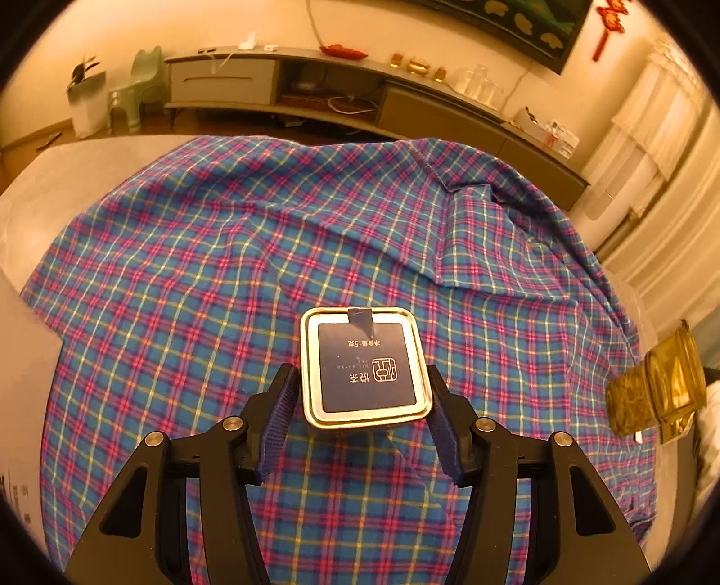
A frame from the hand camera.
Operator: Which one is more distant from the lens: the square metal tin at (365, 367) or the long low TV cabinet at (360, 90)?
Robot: the long low TV cabinet
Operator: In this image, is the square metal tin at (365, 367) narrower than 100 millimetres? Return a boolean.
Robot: true
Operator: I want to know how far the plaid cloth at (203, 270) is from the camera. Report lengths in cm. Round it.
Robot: 16 centimetres
